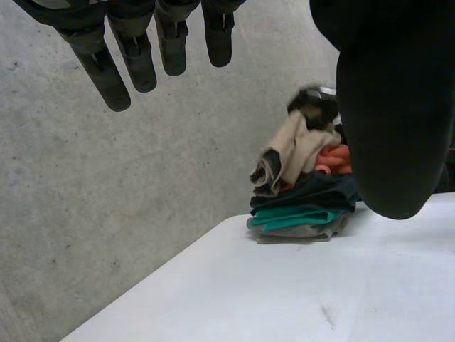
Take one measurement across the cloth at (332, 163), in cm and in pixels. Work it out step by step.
Physical size: about 5.7 cm
Edges: (331, 147), (333, 173)
Apparent size = sqrt((333 - 331)^2 + (173 - 147)^2) = 26 px
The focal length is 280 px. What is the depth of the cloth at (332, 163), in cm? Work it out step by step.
Distance = focal length * physical size / apparent size = 280 * 5.7 / 26 = 61.4 cm
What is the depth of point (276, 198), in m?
0.63
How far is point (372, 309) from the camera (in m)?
0.36
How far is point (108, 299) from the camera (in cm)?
65.6
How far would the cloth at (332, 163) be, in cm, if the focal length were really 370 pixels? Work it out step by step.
Distance = focal length * physical size / apparent size = 370 * 5.7 / 26 = 81.1 cm
